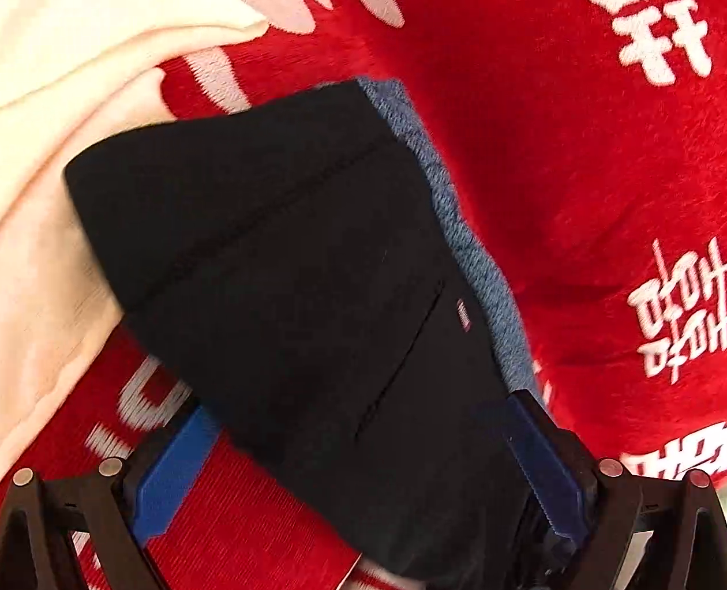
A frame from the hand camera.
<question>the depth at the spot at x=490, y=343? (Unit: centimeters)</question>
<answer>About 22.7 cm</answer>
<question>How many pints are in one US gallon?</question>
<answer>8 pints</answer>
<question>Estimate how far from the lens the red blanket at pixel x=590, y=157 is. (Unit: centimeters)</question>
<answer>About 21.8 cm</answer>
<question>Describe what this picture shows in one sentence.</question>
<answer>A robot gripper with blue pads is positioned over a black piece of clothing with a blue-grey edge, lying on red fabric with white lettering next to some cream-coloured cloth.</answer>
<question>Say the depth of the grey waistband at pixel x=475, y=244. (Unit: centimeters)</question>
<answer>About 19.8 cm</answer>
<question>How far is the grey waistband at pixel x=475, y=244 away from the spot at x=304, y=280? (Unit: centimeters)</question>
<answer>About 11.6 cm</answer>
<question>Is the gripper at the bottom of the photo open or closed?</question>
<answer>It is open</answer>
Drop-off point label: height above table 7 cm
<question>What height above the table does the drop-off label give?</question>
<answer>The label gives a height of 7 cm above the table.</answer>
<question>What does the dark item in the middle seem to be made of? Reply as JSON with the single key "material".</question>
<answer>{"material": "fabric"}</answer>
